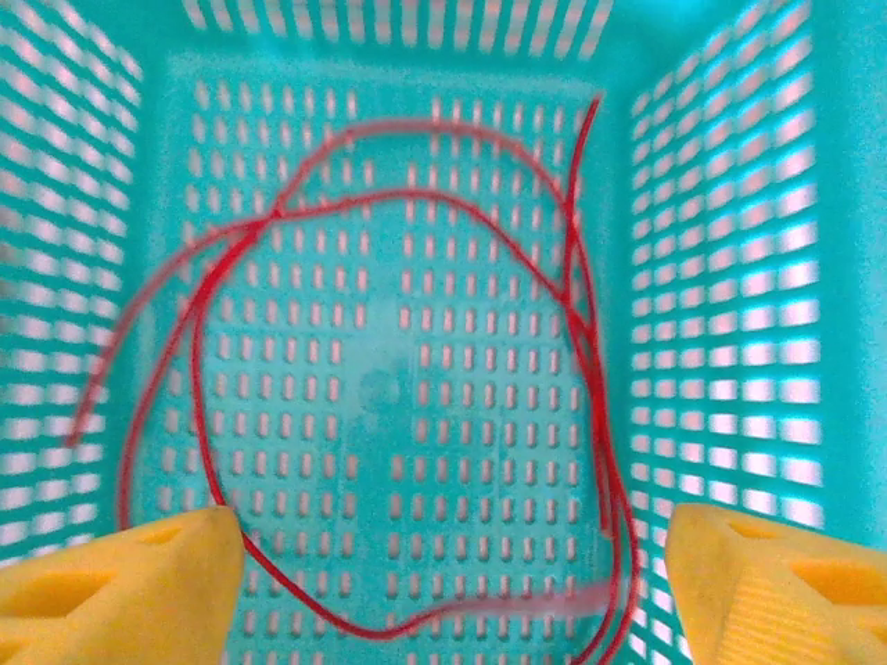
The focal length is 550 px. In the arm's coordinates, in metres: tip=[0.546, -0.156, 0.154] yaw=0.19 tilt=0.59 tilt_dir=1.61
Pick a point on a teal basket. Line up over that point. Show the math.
Teal basket: pixel (395, 394)
Going straight down, the gripper lands at: (422, 463)
Gap right in the picture ≈ -0.010 m
Gap up in the picture ≈ 0.027 m
Picture right, in the arm's axes = (cos(yaw), sin(yaw)) = (cos(0.19), sin(0.19)) = (0.982, 0.189)
Picture up, in the arm's axes = (-sin(yaw), cos(yaw)) = (-0.189, 0.982)
Move = gap right · picture right + gap up · picture up = -0.010 · (0.982, 0.189) + 0.027 · (-0.189, 0.982) = (-0.015, 0.025) m
New position = tip + move = (0.546, -0.156) + (-0.015, 0.025) = (0.531, -0.131) m
Distance to move = √((-0.015)² + 0.025²) = 0.029 m
Lined up to begin with (within 0.02 m)? 0.029 ≥ 0.02, so no
